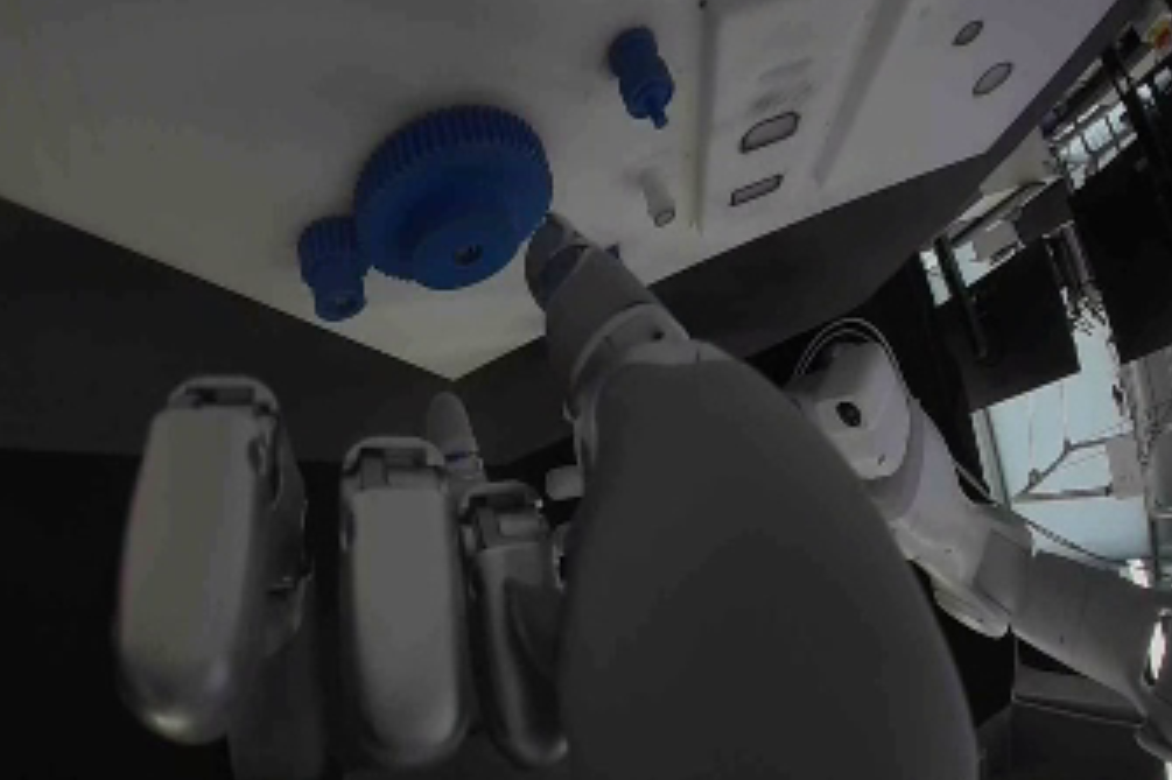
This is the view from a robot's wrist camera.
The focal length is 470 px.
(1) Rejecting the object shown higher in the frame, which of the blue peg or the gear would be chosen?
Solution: the gear
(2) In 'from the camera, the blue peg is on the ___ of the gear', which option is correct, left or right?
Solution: right
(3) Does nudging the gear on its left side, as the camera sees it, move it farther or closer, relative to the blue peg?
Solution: closer
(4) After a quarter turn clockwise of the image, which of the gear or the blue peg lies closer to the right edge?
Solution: the blue peg
